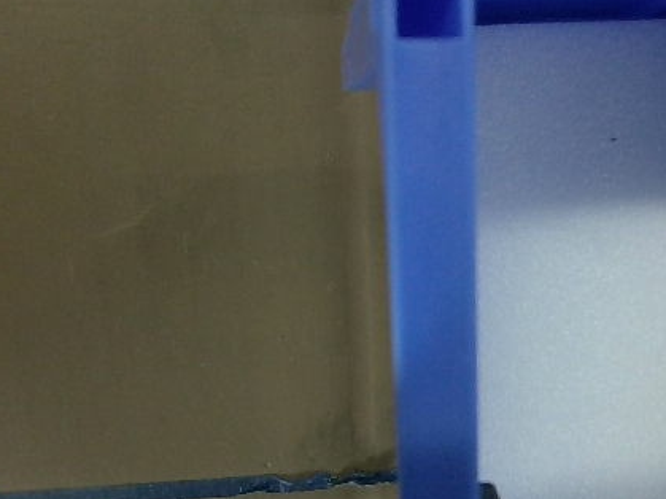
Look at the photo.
Tell me how far into the scene the spot at pixel x=593, y=288 sits, measured from the camera. No need to be exact.
Answer: 0.22m
From where this photo was taken, how far away is the spot at pixel x=663, y=377? No need to be exact.
Answer: 0.23m
Camera-to-spot at pixel x=170, y=410 range? No need to be exact.
Answer: 0.33m
Which one is closer to the lens, the spot at pixel x=536, y=83 or the spot at pixel x=288, y=8, in this image?
Answer: the spot at pixel x=536, y=83
Say the depth of the spot at pixel x=240, y=355. No need to be exact.
Answer: 0.33m
